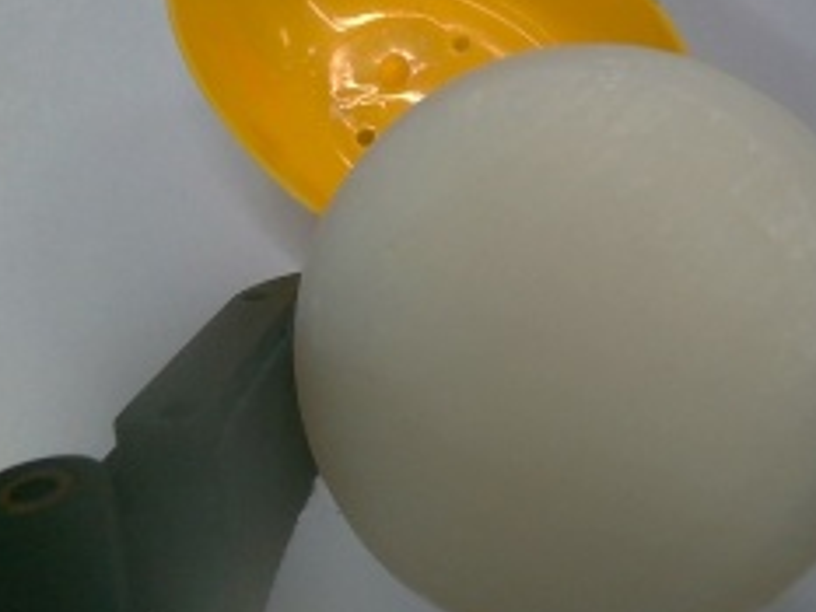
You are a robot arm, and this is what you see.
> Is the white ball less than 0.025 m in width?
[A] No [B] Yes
[A]
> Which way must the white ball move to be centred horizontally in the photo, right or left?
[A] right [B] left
[B]
